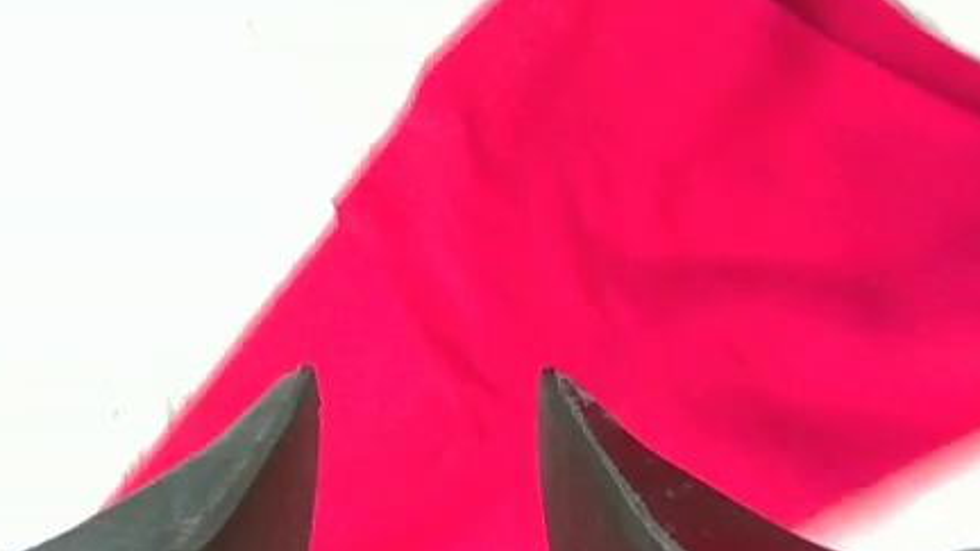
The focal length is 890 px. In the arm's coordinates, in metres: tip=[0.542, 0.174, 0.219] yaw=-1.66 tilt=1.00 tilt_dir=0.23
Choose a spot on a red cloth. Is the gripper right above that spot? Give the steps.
Red cloth: pixel (693, 177)
Where the gripper would land: (665, 357)
Gap right in the image ≈ 0.011 m
Gap up in the image ≈ 0.064 m
Image right, in the arm's axes = (cos(yaw), sin(yaw)) = (cos(-1.66), sin(-1.66)) = (-0.089, -0.996)
Image up, in the arm's axes = (-sin(yaw), cos(yaw)) = (0.996, -0.089)
Move = gap right × image right + gap up × image up = 0.011 × (-0.089, -0.996) + 0.064 × (0.996, -0.089) = (0.063, -0.017) m
Goal = tip + move = (0.542, 0.174) + (0.063, -0.017) = (0.605, 0.157) m
Distance to move = √(0.063² + (-0.017)²) = 0.065 m
Lined up (within 0.02 m)? 0.065 ≥ 0.02, so no
